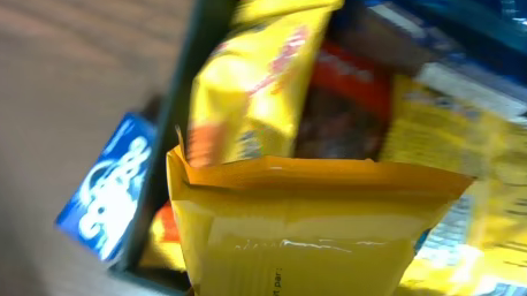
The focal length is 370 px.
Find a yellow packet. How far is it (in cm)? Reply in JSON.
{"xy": [250, 86], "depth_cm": 13.8}
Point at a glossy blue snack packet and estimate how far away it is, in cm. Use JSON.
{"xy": [96, 215], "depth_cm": 20.0}
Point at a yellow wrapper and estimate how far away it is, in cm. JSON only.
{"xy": [485, 270], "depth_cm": 15.1}
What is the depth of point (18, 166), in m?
0.227
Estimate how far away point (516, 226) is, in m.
0.149
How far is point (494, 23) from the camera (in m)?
0.151
